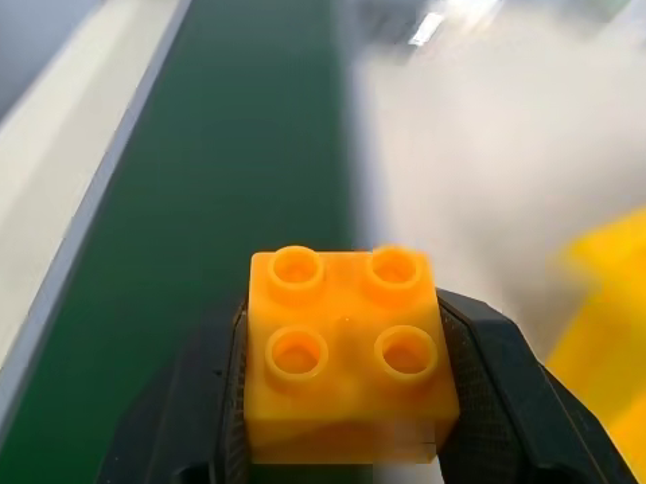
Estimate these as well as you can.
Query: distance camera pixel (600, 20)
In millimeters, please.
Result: 457 mm.
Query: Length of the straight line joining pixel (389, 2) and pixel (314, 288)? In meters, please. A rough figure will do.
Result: Around 0.38 m, point to point.
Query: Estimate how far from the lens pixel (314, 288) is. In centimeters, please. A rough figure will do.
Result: 9 cm, roughly.
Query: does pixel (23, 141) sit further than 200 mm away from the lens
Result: yep
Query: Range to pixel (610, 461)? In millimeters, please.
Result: I'd say 63 mm.
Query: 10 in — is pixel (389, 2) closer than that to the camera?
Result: nope
